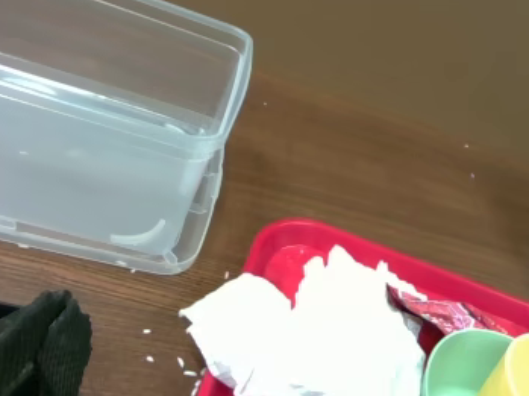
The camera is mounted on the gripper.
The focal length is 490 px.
### Would moving the green bowl seen at (469,351) left or right bring it to the horizontal centre of the image?
left

### If I jog the gripper right, will it be heading toward the yellow cup seen at (507,389)?
Yes.

### I need the gripper to get away from the yellow cup seen at (507,389). In the image, should it go down or up?
up

### Would advancing the gripper 6 centimetres along its pointing direction leave the fingertips short of the point level with the green bowl seen at (469,351)?
Yes.

### Moving the gripper 4 centimetres ahead, are its fingertips carried past the yellow cup seen at (507,389)?
No.

